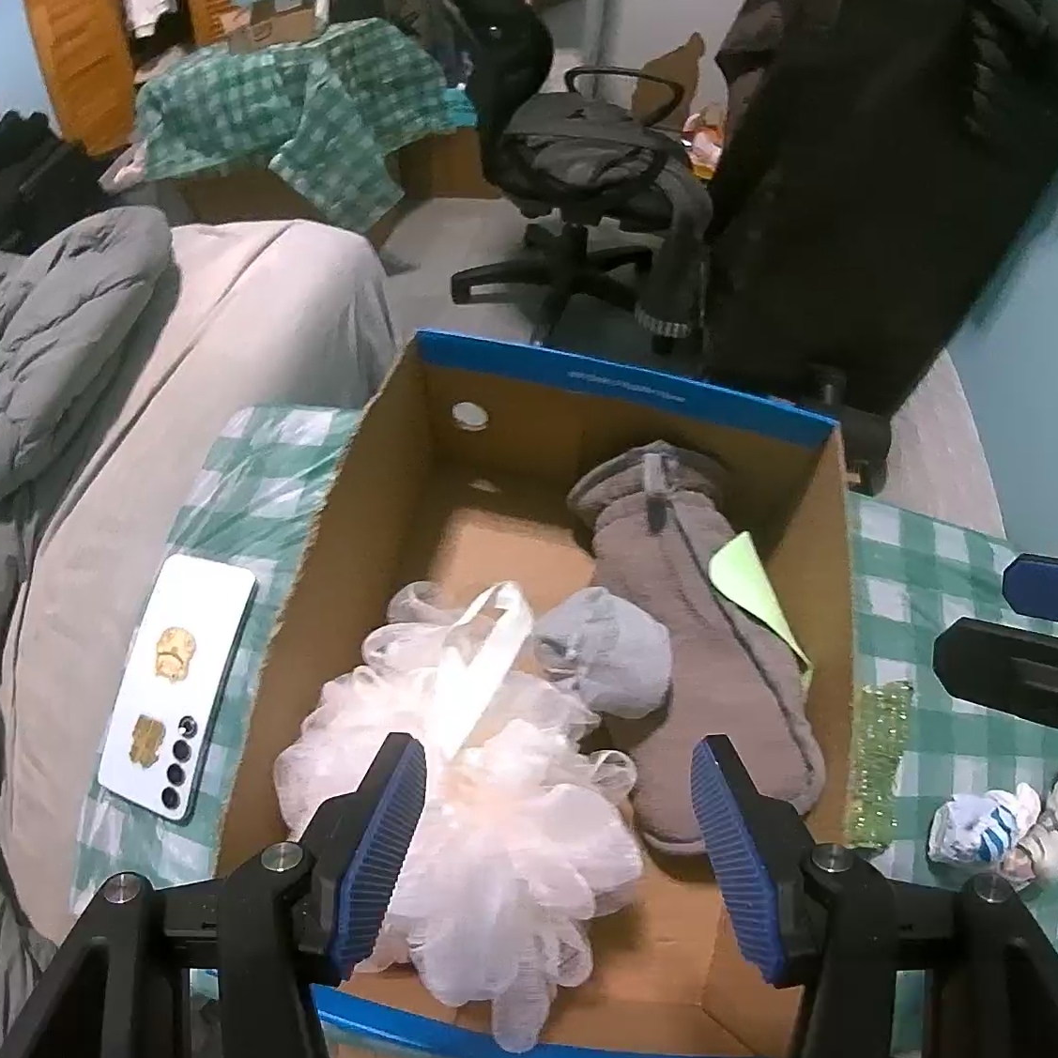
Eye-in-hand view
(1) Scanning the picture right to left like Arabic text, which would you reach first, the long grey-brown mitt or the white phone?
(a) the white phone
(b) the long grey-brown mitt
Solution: (b)
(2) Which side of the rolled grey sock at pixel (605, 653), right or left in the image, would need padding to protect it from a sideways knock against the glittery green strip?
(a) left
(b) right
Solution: (b)
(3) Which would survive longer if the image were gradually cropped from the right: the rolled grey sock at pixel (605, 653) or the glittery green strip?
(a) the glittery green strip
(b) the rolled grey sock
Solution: (b)
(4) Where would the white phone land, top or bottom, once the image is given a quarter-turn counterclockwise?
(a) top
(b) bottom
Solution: (b)
